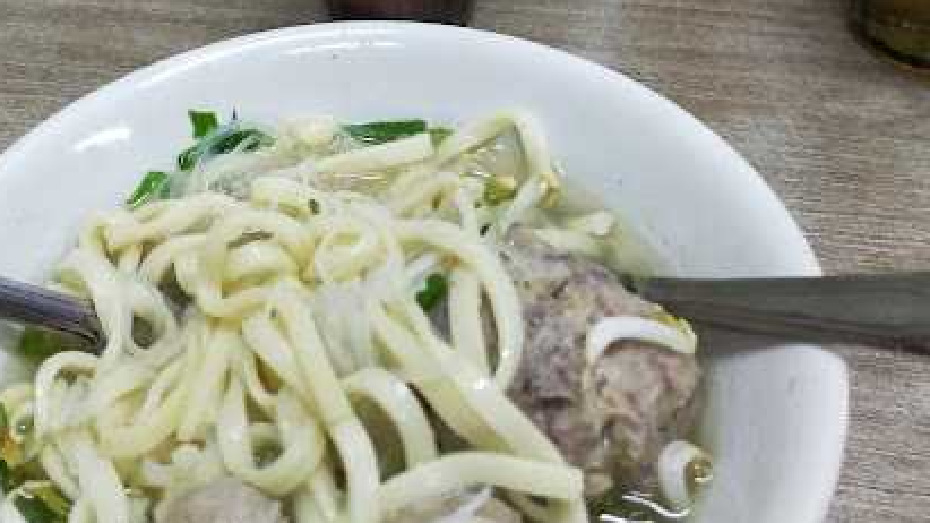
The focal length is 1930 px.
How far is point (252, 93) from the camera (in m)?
0.47
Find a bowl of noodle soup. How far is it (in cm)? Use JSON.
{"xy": [340, 424], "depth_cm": 38.6}
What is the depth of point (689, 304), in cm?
39.9
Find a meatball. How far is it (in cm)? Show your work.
Position in the image: (605, 390)
Edges: (521, 232), (650, 481)
Size in pixels = √((650 − 521)² + (481 − 232)²) = 280 px
True size ≈ 5.6 cm
Depth = focal length × true size ÷ size in pixels = 1930 × 5.6 ÷ 280 = 38.6 cm
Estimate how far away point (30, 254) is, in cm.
43.1
